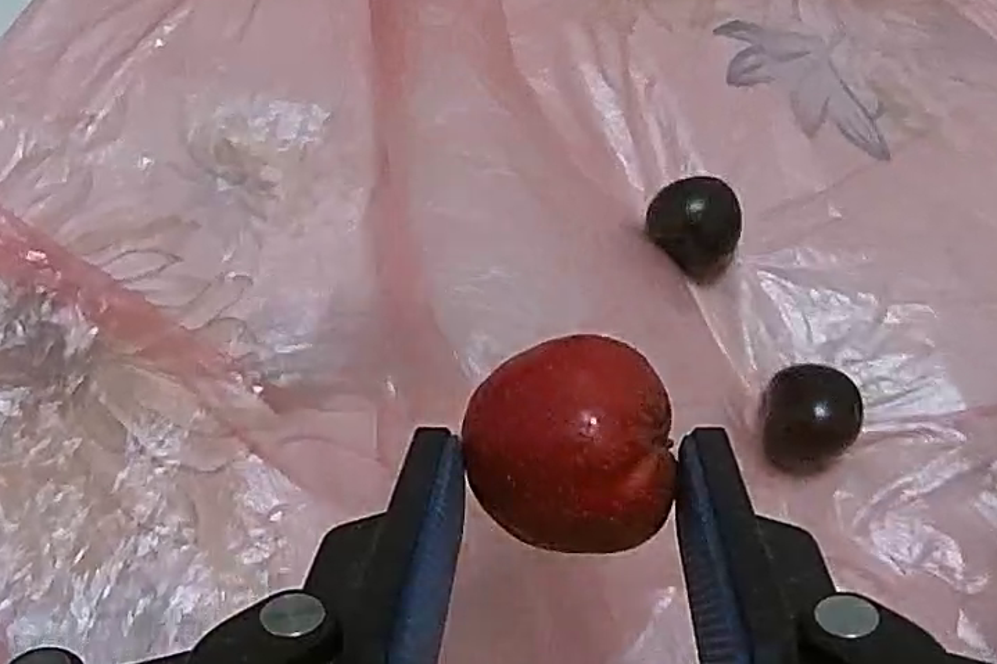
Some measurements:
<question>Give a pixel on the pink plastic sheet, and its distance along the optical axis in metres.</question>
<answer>(226,75), 0.262 metres</answer>
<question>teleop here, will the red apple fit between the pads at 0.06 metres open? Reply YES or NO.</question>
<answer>YES</answer>
